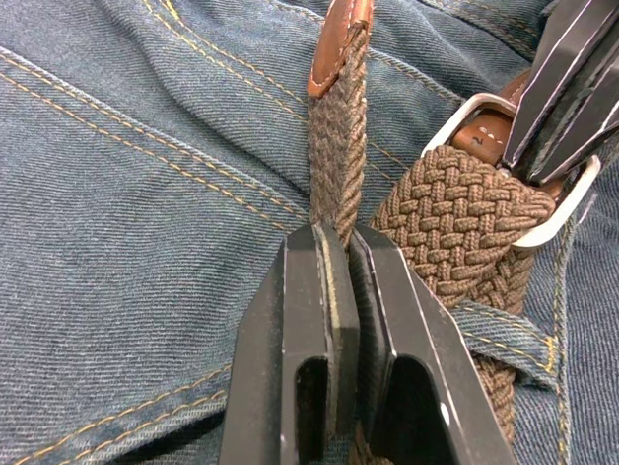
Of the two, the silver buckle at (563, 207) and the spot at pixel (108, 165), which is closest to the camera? the silver buckle at (563, 207)
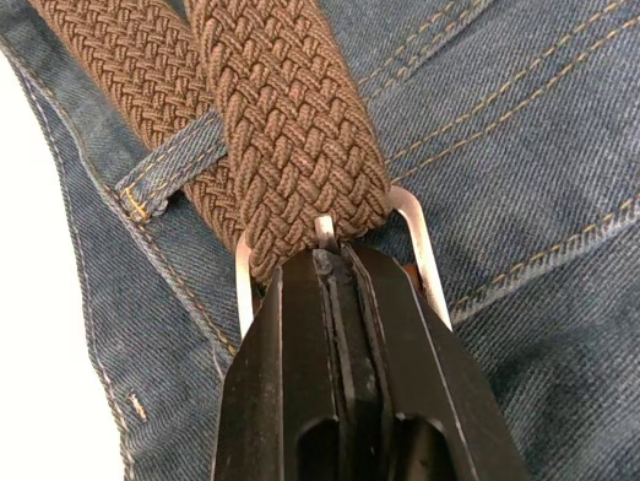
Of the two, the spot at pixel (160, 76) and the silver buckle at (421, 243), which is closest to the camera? the silver buckle at (421, 243)
